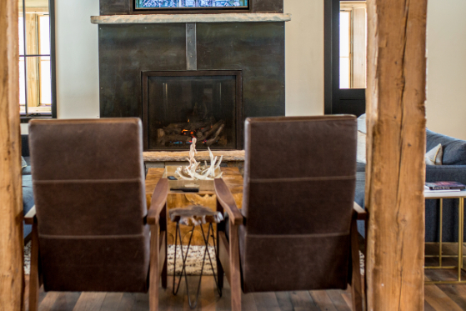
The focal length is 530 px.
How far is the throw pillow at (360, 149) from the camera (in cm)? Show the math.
Endpoints: (361, 131), (361, 163)
True size ≈ 27.3 cm
Size in pixels = 163 - 131 = 32 px
Distance = focal length * true size / size in pixels = 530 * 27.3 / 32 = 452.2 cm
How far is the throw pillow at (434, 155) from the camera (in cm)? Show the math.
Endpoints: (438, 143), (438, 165)
True size ≈ 14.6 cm
Size in pixels = 165 - 143 = 22 px
Distance = focal length * true size / size in pixels = 530 * 14.6 / 22 = 351.7 cm
